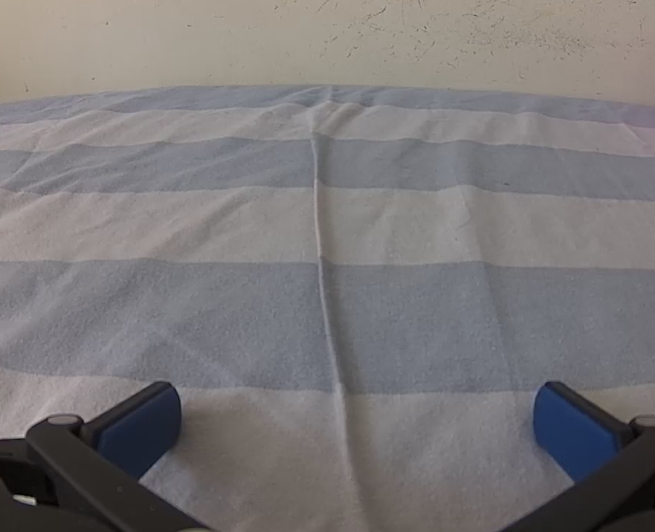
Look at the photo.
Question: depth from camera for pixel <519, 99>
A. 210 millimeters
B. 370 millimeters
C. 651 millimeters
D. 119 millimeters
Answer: B

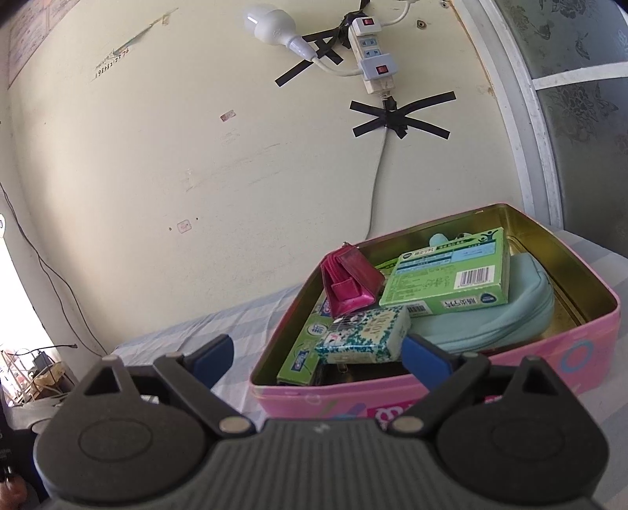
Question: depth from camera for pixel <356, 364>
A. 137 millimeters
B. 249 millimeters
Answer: B

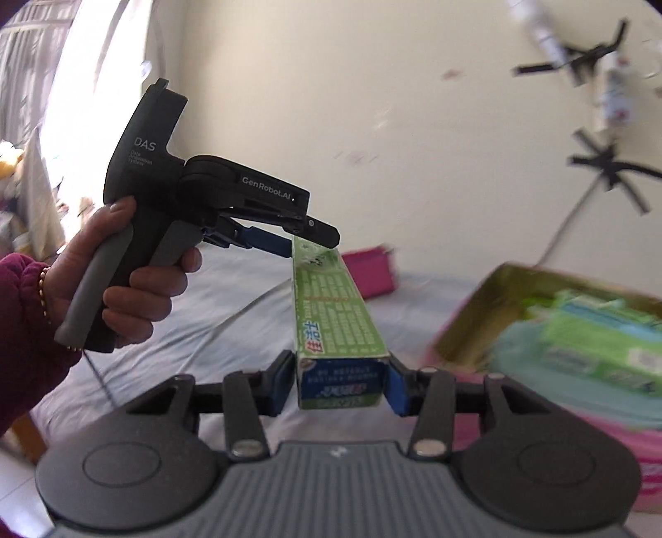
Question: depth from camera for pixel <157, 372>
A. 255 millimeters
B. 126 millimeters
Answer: A

